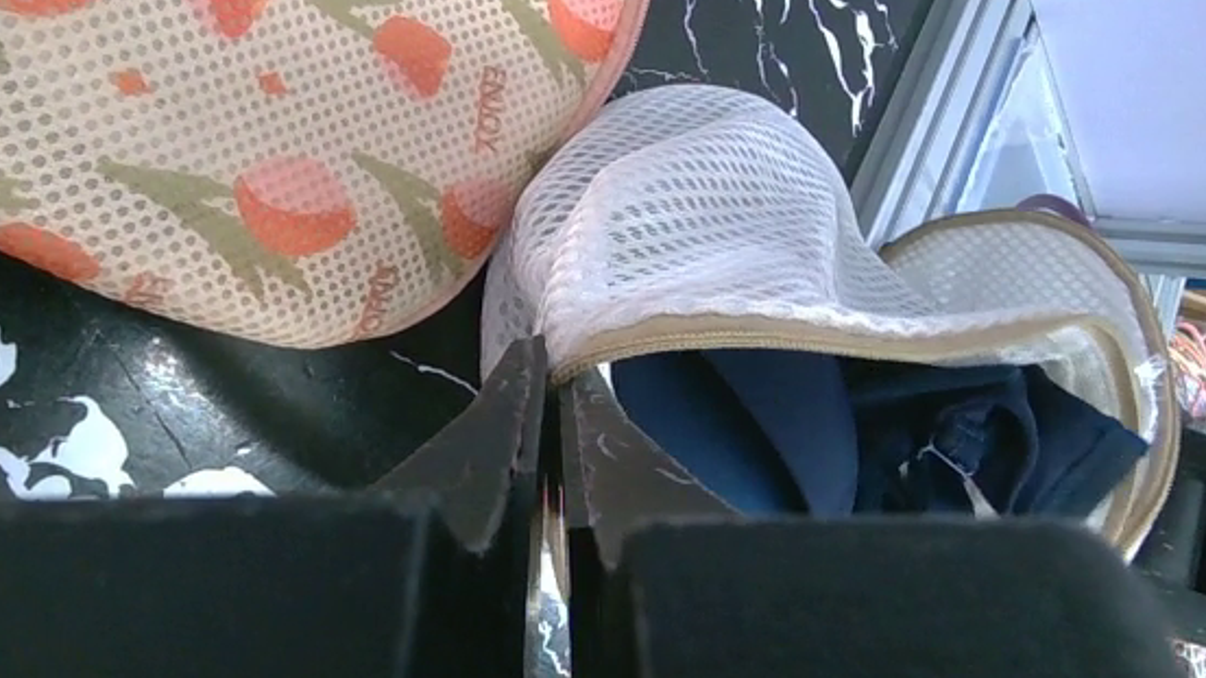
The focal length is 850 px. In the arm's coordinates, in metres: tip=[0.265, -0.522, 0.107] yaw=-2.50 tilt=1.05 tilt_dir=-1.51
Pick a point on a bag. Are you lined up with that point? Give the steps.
Bag: pixel (692, 223)
Spot straight below the gripper: (349, 322)
Offset right in the picture ≈ 0.031 m
Offset up in the picture ≈ 0.024 m
Picture right, in the arm's axes = (cos(yaw), sin(yaw)) = (cos(-2.50), sin(-2.50)) = (-0.801, -0.598)
Picture up, in the arm's axes = (-sin(yaw), cos(yaw)) = (0.598, -0.801)
Move = offset right × picture right + offset up × picture up = 0.031 × (-0.801, -0.598) + 0.024 × (0.598, -0.801) = (-0.010, -0.038) m
Target = tip + move = (0.265, -0.522) + (-0.010, -0.038) = (0.255, -0.560) m
Distance to move = √((-0.010)² + (-0.038)²) = 0.039 m
Lined up (within 0.02 m)? 0.039 ≥ 0.02, so no
